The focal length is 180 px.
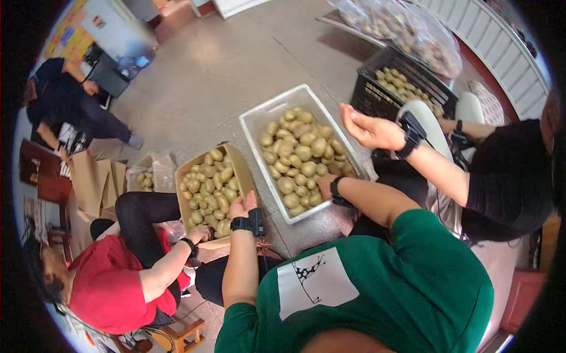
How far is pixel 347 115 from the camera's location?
31.1 cm

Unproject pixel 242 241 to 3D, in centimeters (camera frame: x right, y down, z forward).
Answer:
(-11.7, 17.6, 42.0)

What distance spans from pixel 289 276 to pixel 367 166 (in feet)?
2.341

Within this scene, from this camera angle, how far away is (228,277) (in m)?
0.370

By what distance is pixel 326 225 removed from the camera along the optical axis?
0.809 meters

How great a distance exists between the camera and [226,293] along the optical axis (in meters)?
0.345

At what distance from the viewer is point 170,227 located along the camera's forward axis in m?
0.798

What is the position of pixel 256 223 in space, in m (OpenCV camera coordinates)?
(-0.080, 0.126, 0.426)

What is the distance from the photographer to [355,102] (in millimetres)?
875

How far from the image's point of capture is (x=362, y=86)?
729mm

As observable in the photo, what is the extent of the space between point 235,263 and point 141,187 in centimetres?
98.4

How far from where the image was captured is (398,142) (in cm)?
28.7

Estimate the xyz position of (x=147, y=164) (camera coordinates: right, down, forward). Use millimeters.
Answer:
(-860, -45, 856)

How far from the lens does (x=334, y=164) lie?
0.689 metres
